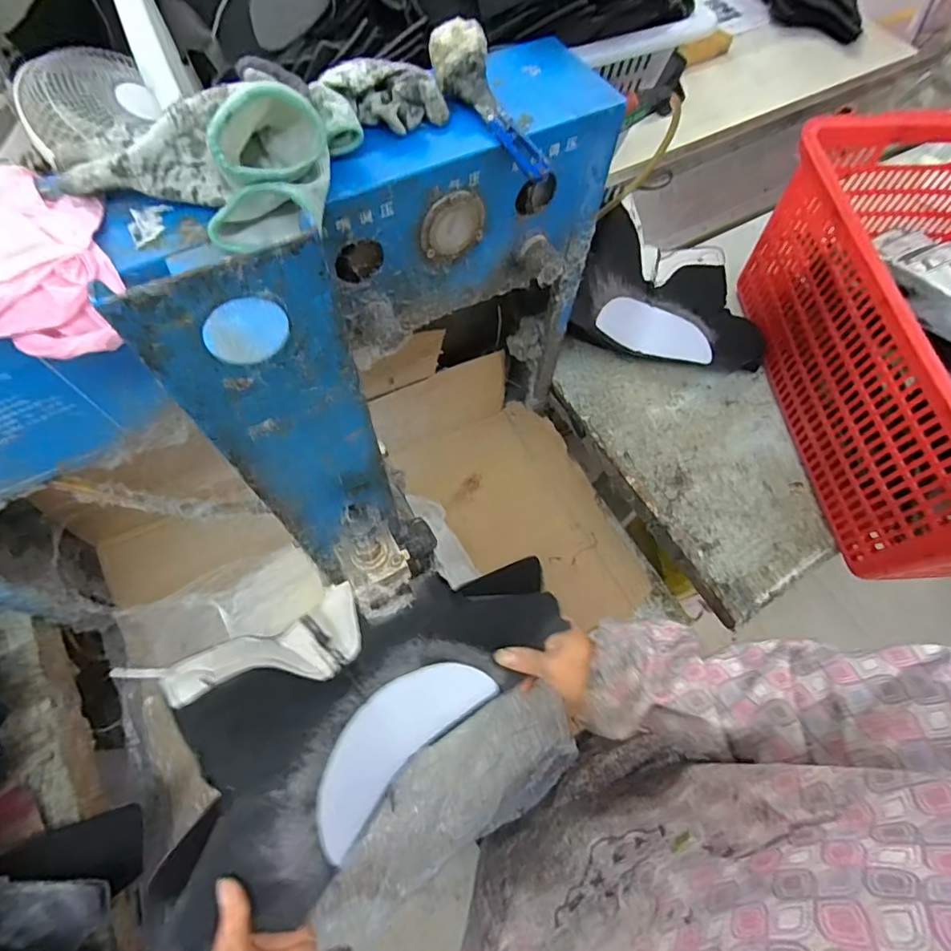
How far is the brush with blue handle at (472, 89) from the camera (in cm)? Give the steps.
Edges: (453, 18), (534, 182)
Physical span ≈ 13.4 cm
Apparent span = √((534 - 453)² + (182 - 18)²) = 183 px
Focal length ≈ 510 px
Distance = focal length × physical span / apparent span = 510 × 13.4 / 183 = 37.3 cm
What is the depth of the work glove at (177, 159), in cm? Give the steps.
Edges: (48, 194), (327, 129)
Physical span ≈ 17.6 cm
Apparent span = √((327 - 48)² + (194 - 129)²) = 286 px
Distance = focal length × physical span / apparent span = 510 × 17.6 / 286 = 31.4 cm
